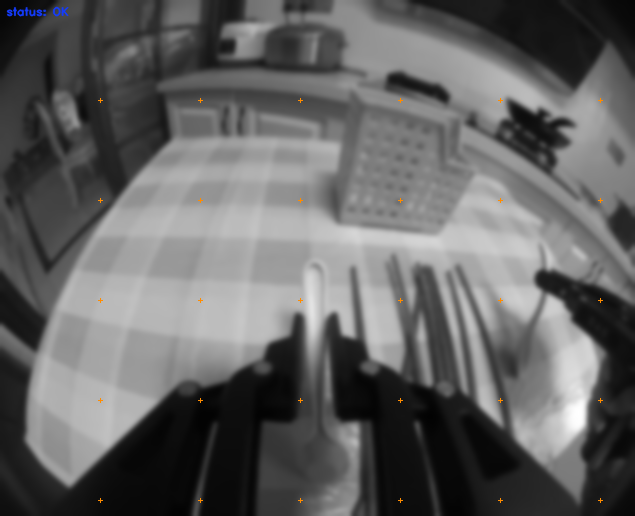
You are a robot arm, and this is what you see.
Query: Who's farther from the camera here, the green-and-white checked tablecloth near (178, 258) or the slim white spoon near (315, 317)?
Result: green-and-white checked tablecloth
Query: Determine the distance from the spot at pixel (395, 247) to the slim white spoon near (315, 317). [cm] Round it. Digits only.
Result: 17
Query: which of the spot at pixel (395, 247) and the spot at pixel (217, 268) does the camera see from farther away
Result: spot at pixel (395, 247)
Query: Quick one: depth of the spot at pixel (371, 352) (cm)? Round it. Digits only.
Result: 19
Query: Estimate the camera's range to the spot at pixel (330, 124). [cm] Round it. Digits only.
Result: 60
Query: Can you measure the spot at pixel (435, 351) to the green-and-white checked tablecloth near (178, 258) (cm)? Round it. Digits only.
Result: 26
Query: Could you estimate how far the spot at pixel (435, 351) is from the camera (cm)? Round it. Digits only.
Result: 19
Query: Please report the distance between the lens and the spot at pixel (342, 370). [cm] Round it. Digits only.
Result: 8
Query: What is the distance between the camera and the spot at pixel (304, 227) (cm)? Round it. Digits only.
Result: 27
